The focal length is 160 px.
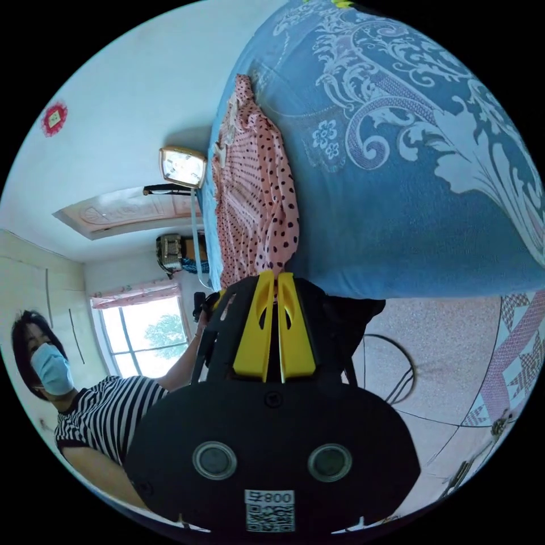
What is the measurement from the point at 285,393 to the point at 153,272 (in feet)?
11.095

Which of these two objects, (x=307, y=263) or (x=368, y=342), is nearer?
(x=307, y=263)

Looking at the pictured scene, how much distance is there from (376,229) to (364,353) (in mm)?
802

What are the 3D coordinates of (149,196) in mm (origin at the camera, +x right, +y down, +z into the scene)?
(-1266, -809, 1179)

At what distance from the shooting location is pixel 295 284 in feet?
0.343

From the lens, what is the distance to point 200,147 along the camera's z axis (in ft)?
2.508

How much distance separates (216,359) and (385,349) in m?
0.789

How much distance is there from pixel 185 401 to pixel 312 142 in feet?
0.774

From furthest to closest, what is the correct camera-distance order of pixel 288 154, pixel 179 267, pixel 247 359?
pixel 179 267 > pixel 288 154 > pixel 247 359

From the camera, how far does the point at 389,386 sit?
0.537 m

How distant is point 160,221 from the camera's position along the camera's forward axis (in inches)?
70.43

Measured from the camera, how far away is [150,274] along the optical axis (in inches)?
97.77

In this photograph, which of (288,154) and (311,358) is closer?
(311,358)

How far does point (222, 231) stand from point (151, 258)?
2.903 m

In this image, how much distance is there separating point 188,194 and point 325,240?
1.621 metres

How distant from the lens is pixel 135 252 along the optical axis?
7.511ft

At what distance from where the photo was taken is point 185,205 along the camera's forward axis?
5.332ft

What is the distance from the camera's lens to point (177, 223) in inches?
75.36

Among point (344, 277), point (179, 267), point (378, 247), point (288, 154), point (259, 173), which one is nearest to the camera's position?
point (378, 247)

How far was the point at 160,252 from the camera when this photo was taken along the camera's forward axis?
204.6cm

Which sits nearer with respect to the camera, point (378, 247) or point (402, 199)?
point (402, 199)

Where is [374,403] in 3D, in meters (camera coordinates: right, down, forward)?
(0.036, 0.046, 0.040)

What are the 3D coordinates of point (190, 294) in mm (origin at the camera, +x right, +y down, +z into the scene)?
(-1645, 350, 2836)
